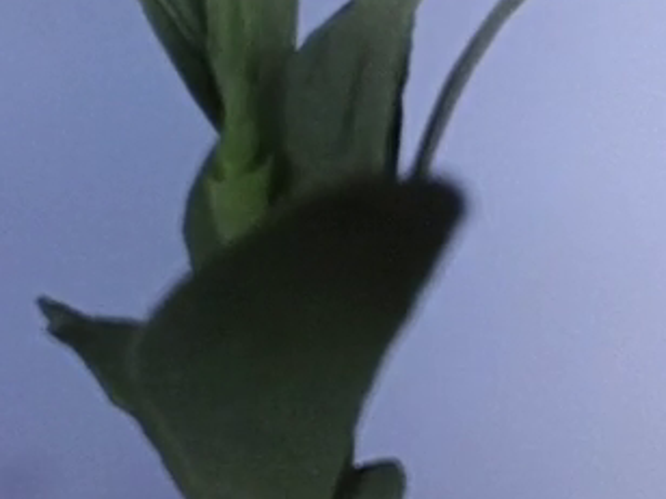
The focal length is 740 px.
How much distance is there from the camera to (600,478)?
0.645 m

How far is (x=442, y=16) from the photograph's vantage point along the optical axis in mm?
589

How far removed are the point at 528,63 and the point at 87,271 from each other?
1.256 feet

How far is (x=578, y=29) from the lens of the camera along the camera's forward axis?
1.845 ft

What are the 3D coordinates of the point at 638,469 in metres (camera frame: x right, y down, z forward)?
(0.288, 0.206, 0.632)

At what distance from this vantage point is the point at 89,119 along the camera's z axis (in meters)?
0.418

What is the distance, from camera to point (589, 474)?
64.6 centimetres

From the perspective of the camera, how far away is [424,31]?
0.596 metres

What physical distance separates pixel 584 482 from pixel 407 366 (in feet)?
0.678

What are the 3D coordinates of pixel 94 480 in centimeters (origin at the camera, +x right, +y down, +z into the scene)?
(-15.5, 15.2, 45.0)

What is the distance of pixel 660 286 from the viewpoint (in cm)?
59.2

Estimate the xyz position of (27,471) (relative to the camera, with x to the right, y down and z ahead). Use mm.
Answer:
(-176, 130, 390)

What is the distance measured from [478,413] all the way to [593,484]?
0.134 metres

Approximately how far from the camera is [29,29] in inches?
14.37

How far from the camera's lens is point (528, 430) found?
65.3 cm
